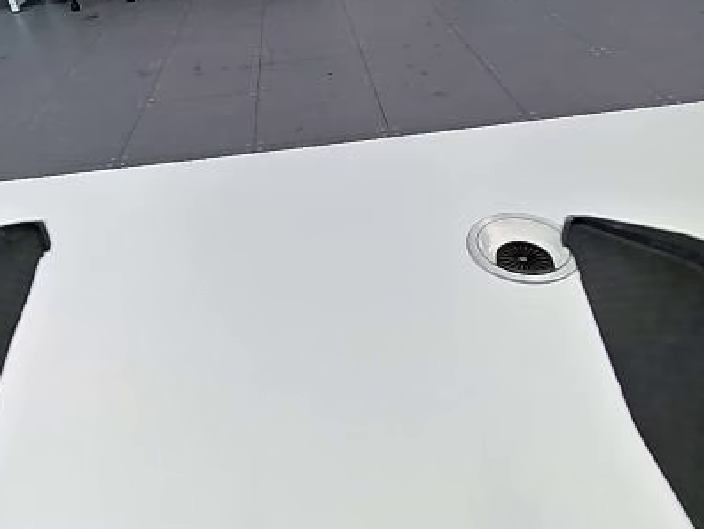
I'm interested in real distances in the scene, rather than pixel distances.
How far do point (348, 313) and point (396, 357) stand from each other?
41 millimetres

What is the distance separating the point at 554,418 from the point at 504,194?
179 mm

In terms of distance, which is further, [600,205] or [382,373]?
[600,205]

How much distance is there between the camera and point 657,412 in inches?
3.10

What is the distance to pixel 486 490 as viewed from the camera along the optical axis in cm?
21.8

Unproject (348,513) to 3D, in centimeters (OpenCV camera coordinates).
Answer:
(-0.1, 9.6, 21.6)

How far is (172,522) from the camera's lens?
0.220 m

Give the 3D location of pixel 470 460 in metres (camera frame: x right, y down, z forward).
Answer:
(0.049, 0.080, 0.228)

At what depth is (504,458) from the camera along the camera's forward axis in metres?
0.228

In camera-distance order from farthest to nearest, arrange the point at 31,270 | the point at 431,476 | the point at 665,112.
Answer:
the point at 665,112 > the point at 431,476 > the point at 31,270

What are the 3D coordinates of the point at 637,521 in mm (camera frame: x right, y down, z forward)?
(104, 93, 205)

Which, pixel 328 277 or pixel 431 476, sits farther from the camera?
pixel 328 277

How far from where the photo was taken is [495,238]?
13.34 inches

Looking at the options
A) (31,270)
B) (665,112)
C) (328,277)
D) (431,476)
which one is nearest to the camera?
(31,270)

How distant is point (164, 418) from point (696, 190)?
358 mm

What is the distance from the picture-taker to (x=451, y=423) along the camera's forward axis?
0.242 metres

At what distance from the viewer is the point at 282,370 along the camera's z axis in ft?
0.898

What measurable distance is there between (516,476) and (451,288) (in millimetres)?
112

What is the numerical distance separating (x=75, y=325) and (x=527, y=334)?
0.251 meters

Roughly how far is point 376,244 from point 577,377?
0.465ft

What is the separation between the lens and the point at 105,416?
0.859 feet

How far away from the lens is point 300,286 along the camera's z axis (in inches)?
12.62

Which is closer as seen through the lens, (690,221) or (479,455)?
(479,455)
